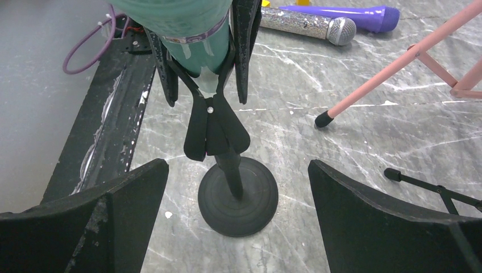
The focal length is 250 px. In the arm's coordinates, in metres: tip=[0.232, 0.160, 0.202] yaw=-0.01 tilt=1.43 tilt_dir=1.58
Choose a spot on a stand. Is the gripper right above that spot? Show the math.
Stand: at (256, 206)
Spot straight below the gripper: (252, 229)
Error right in the image ≈ 0.005 m
Error up in the image ≈ 0.029 m
Image right, in the arm's axes = (cos(yaw), sin(yaw)) = (cos(-0.01), sin(-0.01)) = (1.000, -0.010)
Image up, in the arm's axes = (-sin(yaw), cos(yaw)) = (0.010, 1.000)
Move = error right × image right + error up × image up = 0.005 × (1.000, -0.010) + 0.029 × (0.010, 1.000) = (0.005, 0.029) m
New position = tip + move = (0.232, 0.160) + (0.005, 0.029) = (0.237, 0.189) m
Length of the move = √(0.005² + 0.029²) = 0.029 m
Lined up (within 0.02 m)? 0.029 ≥ 0.02, so no
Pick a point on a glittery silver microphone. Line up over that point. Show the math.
Glittery silver microphone: at (307, 21)
Spot straight below the gripper: (252, 229)
Error right in the image ≈ 0.109 m
Error up in the image ≈ 0.373 m
Image right, in the arm's axes = (cos(yaw), sin(yaw)) = (cos(-0.01), sin(-0.01)) = (1.000, -0.010)
Image up, in the arm's axes = (-sin(yaw), cos(yaw)) = (0.010, 1.000)
Move = error right × image right + error up × image up = 0.109 × (1.000, -0.010) + 0.373 × (0.010, 1.000) = (0.113, 0.372) m
New position = tip + move = (0.232, 0.160) + (0.113, 0.372) = (0.345, 0.532) m
Length of the move = √(0.113² + 0.372²) = 0.389 m
Lined up before moving (within 0.02 m)? 0.389 ≥ 0.02, so no
